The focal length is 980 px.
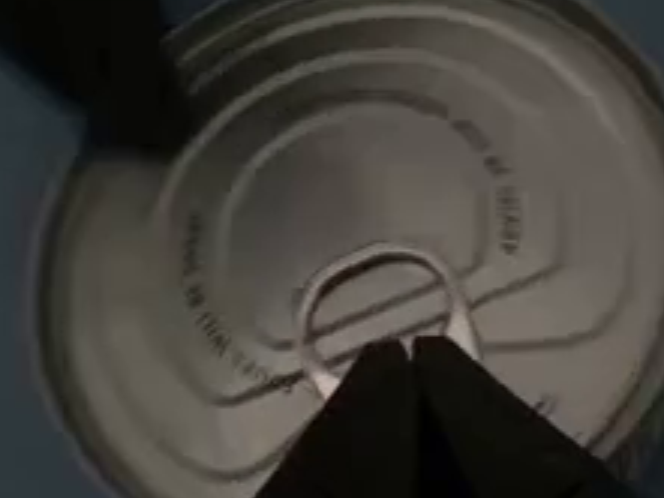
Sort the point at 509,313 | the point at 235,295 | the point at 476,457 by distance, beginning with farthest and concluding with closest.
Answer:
the point at 235,295
the point at 509,313
the point at 476,457

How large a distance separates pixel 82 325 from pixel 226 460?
0.095ft

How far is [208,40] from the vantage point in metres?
0.14

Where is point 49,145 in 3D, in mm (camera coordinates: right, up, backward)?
(-52, 19, -178)

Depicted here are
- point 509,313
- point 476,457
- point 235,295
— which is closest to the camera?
point 476,457

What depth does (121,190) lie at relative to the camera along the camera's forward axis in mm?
142

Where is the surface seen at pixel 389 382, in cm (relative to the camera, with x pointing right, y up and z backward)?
(0.5, -1.2, -9.2)

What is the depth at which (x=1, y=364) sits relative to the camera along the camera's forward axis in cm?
16.0

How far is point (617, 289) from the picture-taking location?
110mm

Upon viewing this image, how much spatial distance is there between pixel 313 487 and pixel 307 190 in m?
0.07

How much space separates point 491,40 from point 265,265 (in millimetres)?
45

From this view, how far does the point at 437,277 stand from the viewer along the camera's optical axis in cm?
12.5

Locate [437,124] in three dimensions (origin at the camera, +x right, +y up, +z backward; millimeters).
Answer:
(14, 17, -135)

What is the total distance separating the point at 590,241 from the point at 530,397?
2.0 centimetres

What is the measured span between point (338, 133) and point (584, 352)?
49 millimetres

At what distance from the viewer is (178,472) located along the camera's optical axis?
0.12 m

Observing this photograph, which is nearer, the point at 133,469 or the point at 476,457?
the point at 476,457

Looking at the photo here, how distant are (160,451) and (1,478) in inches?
1.56

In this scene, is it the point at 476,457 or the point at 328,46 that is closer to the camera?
the point at 476,457

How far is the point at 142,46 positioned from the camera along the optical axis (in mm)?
138

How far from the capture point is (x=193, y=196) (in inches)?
5.49

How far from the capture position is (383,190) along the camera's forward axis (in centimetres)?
13.3

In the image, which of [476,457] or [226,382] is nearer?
[476,457]
